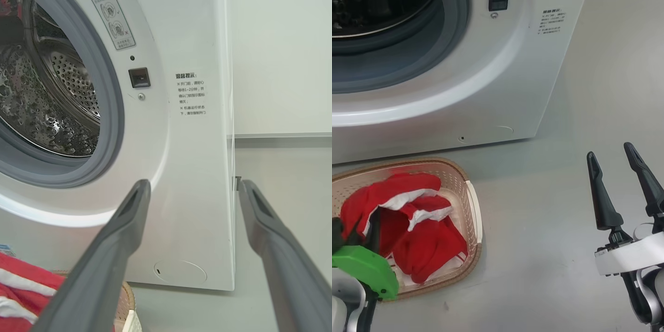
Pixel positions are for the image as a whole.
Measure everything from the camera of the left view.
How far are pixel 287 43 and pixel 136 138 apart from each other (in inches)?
25.21

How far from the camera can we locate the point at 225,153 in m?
0.263

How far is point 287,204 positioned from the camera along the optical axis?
64.1cm

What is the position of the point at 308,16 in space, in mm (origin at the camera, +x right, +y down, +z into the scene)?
(406, -427, 597)

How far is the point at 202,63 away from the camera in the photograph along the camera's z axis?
21.0cm

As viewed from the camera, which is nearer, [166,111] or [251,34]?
[166,111]

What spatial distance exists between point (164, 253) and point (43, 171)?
9.96 inches

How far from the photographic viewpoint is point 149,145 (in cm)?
30.0

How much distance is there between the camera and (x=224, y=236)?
34.9 centimetres

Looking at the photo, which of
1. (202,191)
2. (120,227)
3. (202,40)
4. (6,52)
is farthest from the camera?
(6,52)

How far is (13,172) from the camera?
0.401 meters

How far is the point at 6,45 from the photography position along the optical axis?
51.7 cm

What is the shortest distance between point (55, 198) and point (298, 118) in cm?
81.1

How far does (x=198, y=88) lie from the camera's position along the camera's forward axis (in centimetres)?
22.4

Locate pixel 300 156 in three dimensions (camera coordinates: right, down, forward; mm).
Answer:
(509, -36, 813)

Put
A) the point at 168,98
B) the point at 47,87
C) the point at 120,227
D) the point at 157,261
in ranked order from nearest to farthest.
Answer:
the point at 120,227 → the point at 168,98 → the point at 157,261 → the point at 47,87

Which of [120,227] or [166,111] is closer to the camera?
[120,227]

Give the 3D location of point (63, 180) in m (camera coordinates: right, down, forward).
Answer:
(-0.164, 0.023, 0.379)

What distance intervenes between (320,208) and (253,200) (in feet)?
2.196

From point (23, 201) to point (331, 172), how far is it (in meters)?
0.866

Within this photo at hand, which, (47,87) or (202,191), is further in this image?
(47,87)

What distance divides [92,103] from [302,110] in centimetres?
70.7

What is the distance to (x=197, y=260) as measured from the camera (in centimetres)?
40.3
